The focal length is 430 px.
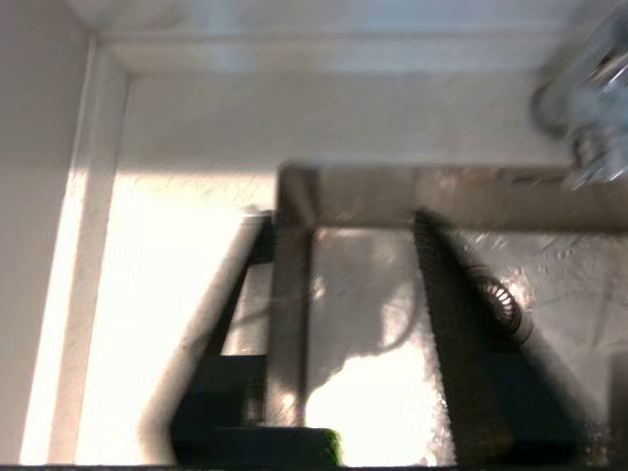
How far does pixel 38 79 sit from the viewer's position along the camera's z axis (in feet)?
1.154

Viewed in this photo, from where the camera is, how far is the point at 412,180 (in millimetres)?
417

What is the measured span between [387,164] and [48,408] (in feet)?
1.152

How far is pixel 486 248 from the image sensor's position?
1.772 feet

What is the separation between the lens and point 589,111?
305 millimetres

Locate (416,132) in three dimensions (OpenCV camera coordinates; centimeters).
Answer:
(9.5, -9.6, 39.8)

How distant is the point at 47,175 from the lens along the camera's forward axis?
14.15 inches

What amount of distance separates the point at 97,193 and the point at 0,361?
15.7 centimetres

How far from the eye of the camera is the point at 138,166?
1.285 feet

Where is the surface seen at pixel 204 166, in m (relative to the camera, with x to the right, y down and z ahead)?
(-0.101, -0.063, 0.392)

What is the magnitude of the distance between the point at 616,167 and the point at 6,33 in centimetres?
45.5

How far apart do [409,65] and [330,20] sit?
3.55 inches

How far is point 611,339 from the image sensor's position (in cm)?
52.1

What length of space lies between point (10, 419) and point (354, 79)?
0.402 meters

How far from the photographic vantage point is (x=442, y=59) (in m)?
0.394

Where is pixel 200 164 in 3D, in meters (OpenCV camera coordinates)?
(-0.105, -0.065, 0.392)

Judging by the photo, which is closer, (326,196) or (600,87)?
(600,87)

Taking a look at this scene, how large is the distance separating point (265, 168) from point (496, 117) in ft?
0.717

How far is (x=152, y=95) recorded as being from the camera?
0.408 meters

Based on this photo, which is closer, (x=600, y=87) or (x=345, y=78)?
(x=600, y=87)
